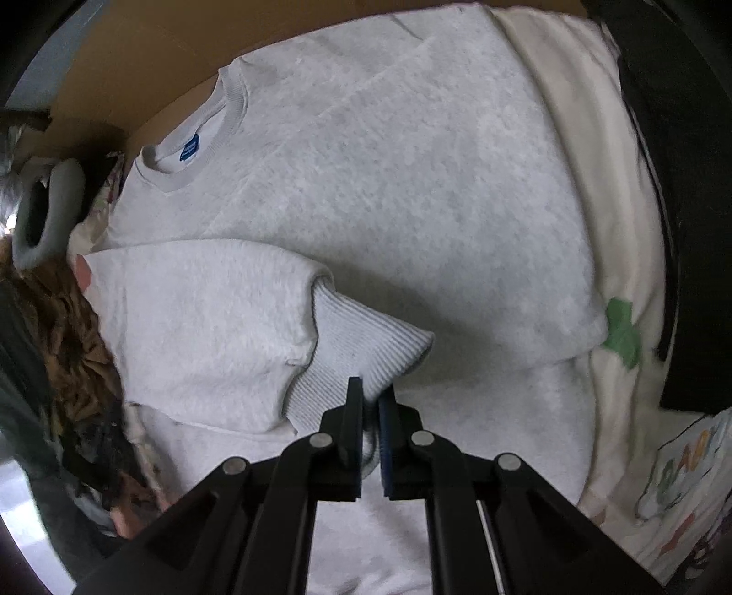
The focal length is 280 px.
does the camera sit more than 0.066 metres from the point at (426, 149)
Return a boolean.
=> true
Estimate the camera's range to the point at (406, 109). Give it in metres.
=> approximately 0.147 metres
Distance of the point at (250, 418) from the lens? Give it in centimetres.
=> approximately 17.8 centimetres
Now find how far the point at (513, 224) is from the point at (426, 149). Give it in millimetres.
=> approximately 68 millimetres
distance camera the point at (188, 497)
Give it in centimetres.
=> approximately 4.5 centimetres
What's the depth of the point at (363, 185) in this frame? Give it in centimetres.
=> approximately 16.5 centimetres
